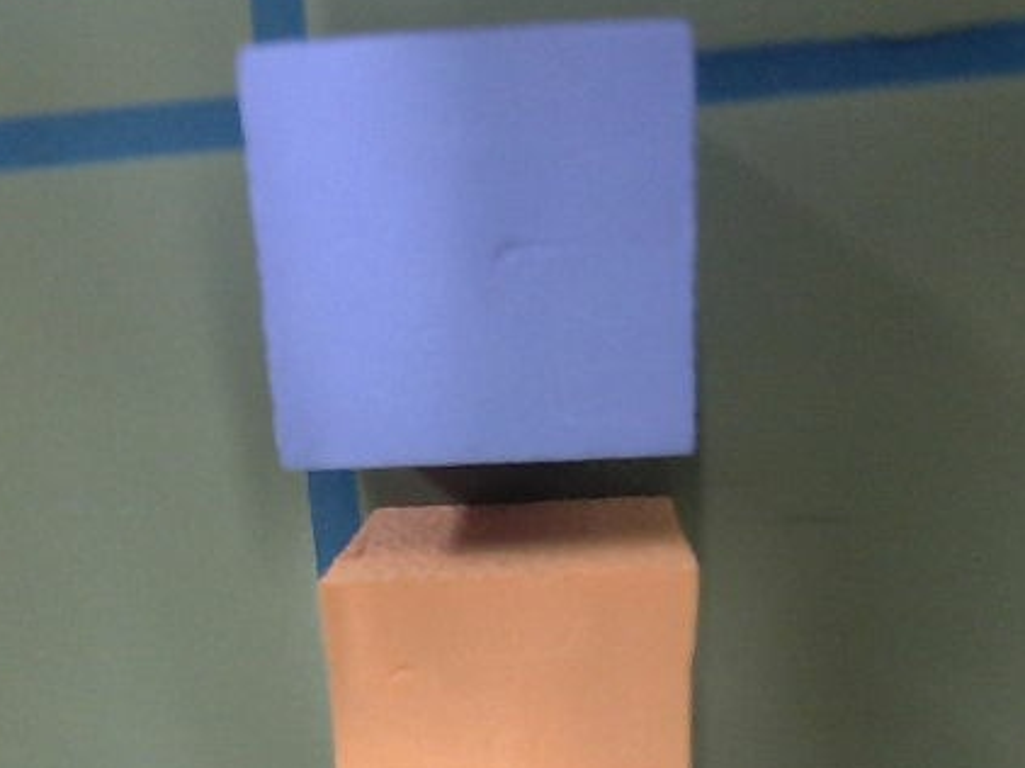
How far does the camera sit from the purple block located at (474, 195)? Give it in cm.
Its depth is about 15.4 centimeters.

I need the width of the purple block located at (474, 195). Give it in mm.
It measures about 60 millimeters.

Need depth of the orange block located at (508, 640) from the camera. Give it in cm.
17.3 centimeters or so.

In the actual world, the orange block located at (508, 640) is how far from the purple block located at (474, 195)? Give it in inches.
The distance is about 2.6 inches.

